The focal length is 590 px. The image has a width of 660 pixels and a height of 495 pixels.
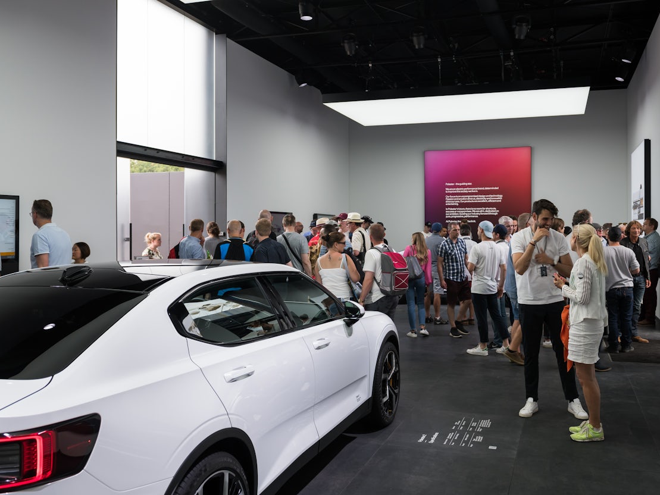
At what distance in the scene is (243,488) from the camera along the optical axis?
96.2 inches

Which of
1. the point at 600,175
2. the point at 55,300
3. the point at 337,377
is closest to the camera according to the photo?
the point at 55,300

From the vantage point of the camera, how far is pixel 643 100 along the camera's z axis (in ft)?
39.8

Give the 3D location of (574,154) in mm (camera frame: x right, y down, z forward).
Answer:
(6657, -2519, 15973)

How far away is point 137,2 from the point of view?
9.30 meters

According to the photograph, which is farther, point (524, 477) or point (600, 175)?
point (600, 175)

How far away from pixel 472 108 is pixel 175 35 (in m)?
5.81

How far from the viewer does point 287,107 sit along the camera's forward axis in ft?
45.4

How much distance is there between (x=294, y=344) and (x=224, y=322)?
0.48 m

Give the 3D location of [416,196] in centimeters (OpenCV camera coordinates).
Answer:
(252, -150, 1720)

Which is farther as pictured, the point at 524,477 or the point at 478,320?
the point at 478,320

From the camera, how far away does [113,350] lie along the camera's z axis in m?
2.02

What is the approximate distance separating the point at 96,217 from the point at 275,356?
246 inches

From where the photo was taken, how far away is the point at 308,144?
49.4 feet

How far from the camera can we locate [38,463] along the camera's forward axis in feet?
5.47

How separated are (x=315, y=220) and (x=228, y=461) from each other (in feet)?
41.9

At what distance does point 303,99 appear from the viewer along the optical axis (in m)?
14.7

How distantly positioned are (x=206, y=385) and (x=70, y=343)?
53 centimetres

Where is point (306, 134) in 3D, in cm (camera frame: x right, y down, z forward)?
(-59, -287, 1495)

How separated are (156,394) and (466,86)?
9.79 meters

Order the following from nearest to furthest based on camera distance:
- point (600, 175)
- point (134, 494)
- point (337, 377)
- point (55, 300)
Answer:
point (134, 494), point (55, 300), point (337, 377), point (600, 175)

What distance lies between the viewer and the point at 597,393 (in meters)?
4.04

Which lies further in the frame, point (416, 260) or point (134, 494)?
point (416, 260)
